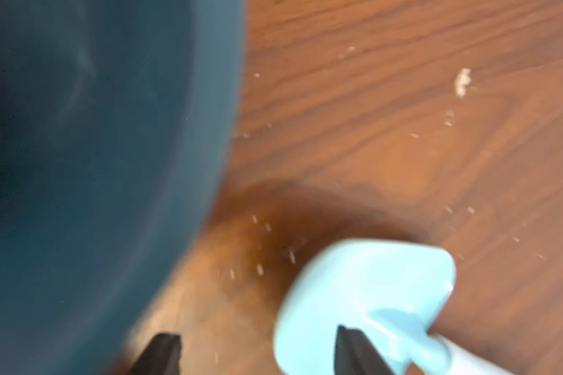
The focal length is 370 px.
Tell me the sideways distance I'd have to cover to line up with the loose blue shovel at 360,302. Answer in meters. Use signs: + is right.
0.037

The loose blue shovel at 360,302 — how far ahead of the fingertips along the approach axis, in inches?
1.0

